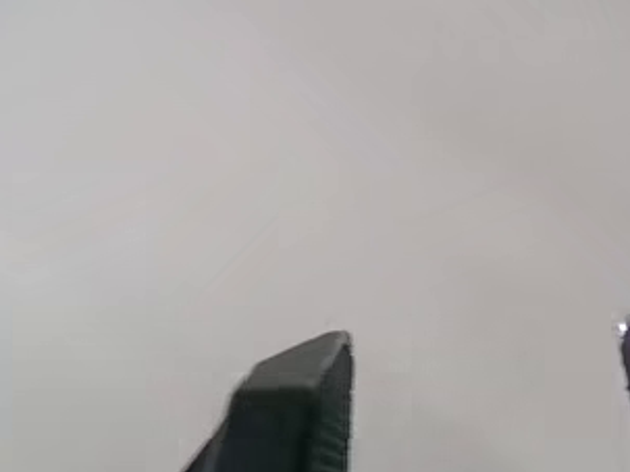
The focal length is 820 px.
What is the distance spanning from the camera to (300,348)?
0.295 ft

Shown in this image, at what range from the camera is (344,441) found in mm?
83

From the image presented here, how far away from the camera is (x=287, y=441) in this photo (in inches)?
2.67

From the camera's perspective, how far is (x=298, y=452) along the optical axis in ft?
0.22
